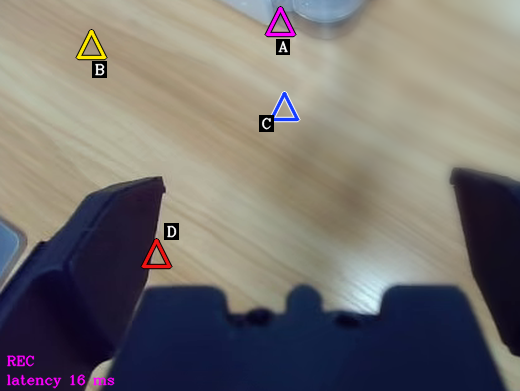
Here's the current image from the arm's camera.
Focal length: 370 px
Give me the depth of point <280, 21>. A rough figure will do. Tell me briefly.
0.33 m from the camera.
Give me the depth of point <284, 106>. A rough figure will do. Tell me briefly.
Looks like 0.32 m.
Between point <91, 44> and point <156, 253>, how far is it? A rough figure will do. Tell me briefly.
Estimated: 0.21 m.
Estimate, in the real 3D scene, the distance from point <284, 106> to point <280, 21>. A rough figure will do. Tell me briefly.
I'd say 0.08 m.
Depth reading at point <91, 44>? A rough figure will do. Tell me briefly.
Somewhere near 0.36 m.
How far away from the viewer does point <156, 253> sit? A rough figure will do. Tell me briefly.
It's roughly 0.33 m from the lens.
